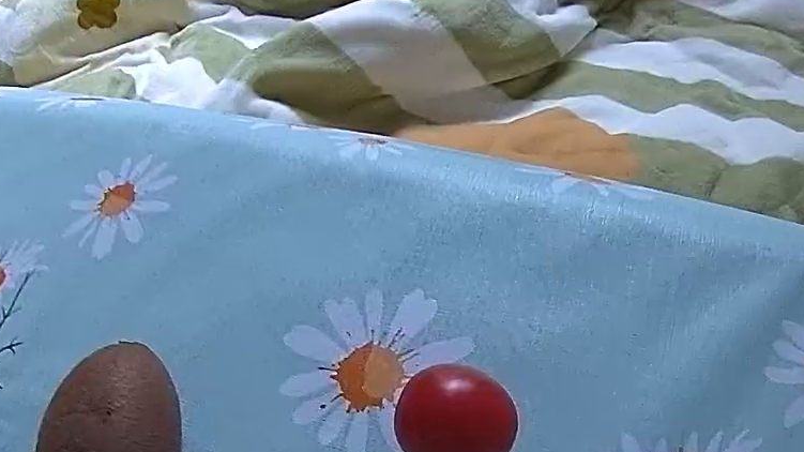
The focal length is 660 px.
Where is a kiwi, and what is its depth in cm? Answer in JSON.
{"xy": [110, 421], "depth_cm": 16.8}
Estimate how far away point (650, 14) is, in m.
0.599
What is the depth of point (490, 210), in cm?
23.6
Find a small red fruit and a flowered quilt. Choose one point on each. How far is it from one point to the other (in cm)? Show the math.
Small red fruit: pixel (455, 417), depth ≈ 17.1 cm
Flowered quilt: pixel (687, 15), depth ≈ 59.1 cm
Gap across the image ≈ 40.0 cm
Depth gap = 59.1 - 17.1 = 42.0 cm
Straight-line distance = √(gap across the image² + depth gap²) = √(40.0² + 42.0²) = 58.0 cm
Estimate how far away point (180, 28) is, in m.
0.652
